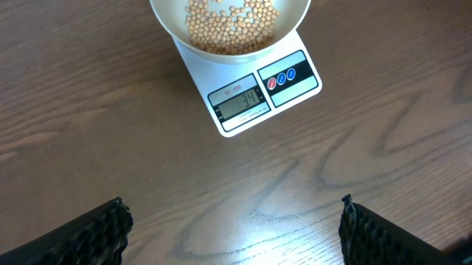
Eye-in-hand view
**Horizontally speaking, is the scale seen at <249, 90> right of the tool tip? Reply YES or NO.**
YES

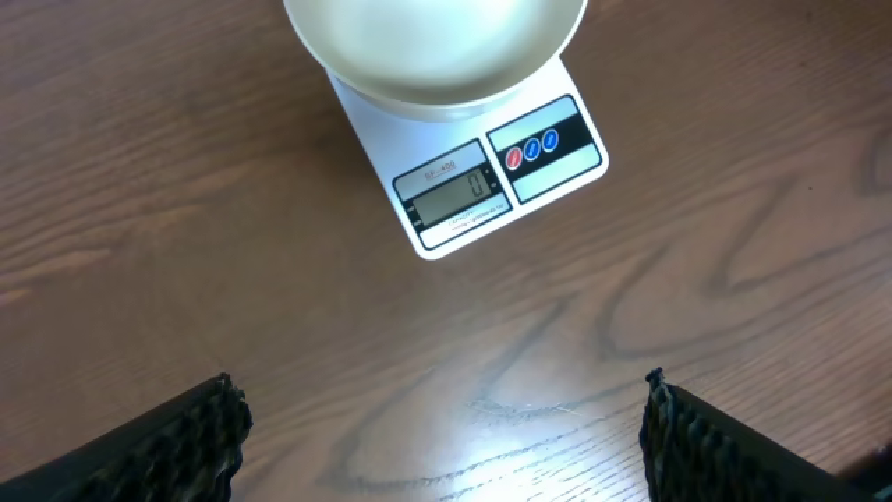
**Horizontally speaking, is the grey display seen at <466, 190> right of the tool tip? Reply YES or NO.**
YES

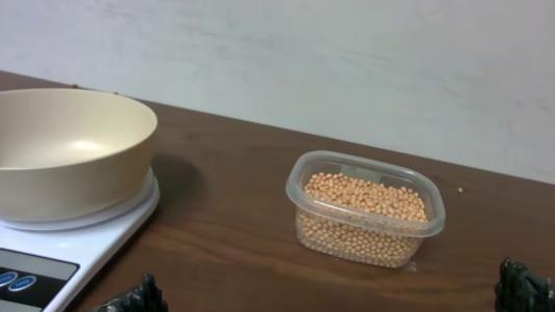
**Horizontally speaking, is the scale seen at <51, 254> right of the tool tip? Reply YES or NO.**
NO

